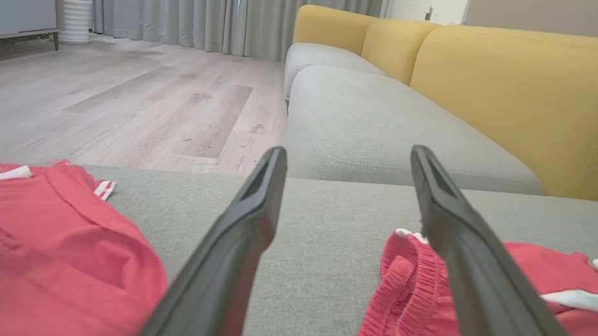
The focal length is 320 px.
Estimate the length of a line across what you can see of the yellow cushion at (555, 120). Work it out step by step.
Actual span ≈ 39.9 cm
Edges: (542, 185), (574, 36)
Span in the image = √((574 − 542)² + (185 − 36)²) = 152 px
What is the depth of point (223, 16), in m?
3.27
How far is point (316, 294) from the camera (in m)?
0.25
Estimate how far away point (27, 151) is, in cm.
99.6
